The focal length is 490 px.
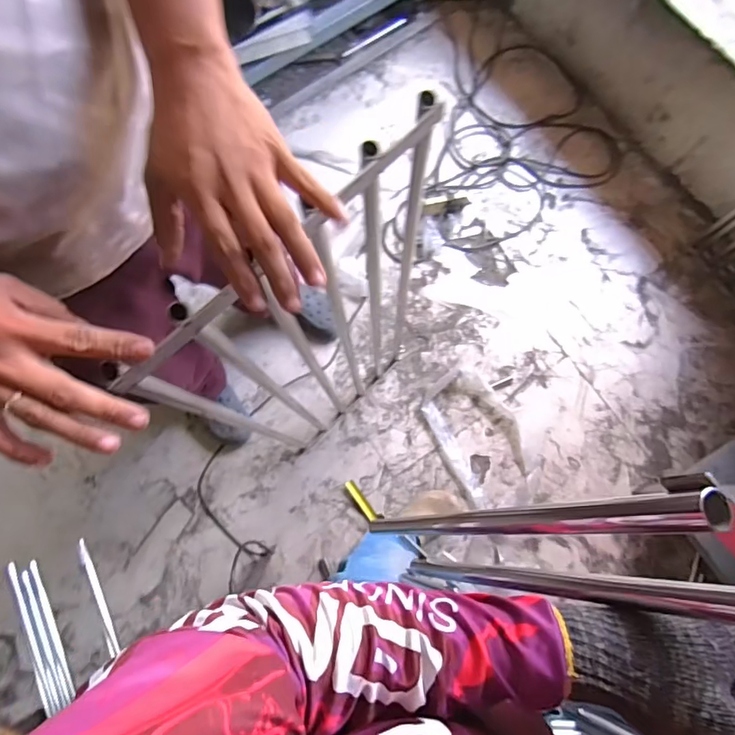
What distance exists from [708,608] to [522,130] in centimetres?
152.6

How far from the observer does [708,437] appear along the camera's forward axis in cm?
132.8

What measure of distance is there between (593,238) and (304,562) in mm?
1227

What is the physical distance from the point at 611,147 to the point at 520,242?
0.41m

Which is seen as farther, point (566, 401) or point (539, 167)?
point (539, 167)

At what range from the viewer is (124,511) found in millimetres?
1334

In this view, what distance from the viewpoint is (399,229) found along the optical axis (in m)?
1.50

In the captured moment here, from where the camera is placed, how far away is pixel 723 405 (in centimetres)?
135.2

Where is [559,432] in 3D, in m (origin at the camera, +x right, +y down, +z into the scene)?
(0.522, 0.176, 1.344)

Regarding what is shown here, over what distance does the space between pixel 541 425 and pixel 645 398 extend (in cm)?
29.7

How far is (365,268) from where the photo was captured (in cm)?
148.5

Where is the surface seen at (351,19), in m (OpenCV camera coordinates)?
(-0.049, -1.072, 1.519)

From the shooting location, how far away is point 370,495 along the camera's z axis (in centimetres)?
132.2

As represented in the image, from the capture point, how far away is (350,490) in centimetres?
132.9

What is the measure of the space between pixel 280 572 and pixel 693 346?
1289 millimetres

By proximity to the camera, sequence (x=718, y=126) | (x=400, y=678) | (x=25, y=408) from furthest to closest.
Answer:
1. (x=718, y=126)
2. (x=25, y=408)
3. (x=400, y=678)

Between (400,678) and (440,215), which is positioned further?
(440,215)

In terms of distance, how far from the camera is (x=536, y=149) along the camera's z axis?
1.50 meters

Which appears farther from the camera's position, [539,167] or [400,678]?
[539,167]

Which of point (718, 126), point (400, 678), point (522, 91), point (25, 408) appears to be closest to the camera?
point (400, 678)

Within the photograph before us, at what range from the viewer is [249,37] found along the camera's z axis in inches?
51.71

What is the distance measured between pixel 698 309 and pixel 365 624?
1555mm

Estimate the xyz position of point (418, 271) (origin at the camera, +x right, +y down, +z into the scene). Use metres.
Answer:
(0.149, -0.281, 1.447)
